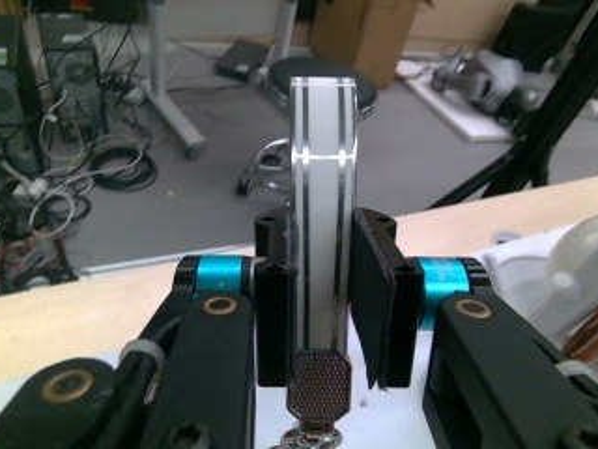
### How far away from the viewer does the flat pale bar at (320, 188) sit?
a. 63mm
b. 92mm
b. 92mm

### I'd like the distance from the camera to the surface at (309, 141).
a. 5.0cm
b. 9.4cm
b. 9.4cm

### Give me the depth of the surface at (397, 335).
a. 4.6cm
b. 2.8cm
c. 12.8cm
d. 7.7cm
d. 7.7cm

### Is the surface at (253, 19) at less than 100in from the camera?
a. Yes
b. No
a. Yes

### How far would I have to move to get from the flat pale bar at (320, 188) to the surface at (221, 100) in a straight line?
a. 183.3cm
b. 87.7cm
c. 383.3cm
a. 183.3cm

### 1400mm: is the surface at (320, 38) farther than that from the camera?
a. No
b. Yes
b. Yes

